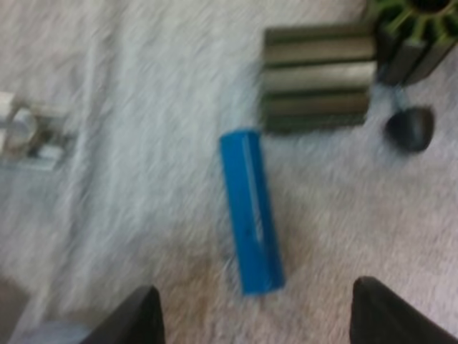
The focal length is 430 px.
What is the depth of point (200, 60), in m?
0.202
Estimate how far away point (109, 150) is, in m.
0.199
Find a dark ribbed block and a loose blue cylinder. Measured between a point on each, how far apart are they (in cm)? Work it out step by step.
Dark ribbed block: at (318, 79), depth ≈ 16.0 cm
Loose blue cylinder: at (250, 211), depth ≈ 17.3 cm
Gap in the image plane ≈ 5.5 cm
Depth gap = 17.3 - 16.0 = 1.3 cm
Total distance = sqrt(gap in the image plane^2 + depth gap^2) = sqrt(5.5^2 + 1.3^2) = 5.7 cm
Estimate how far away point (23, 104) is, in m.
0.187
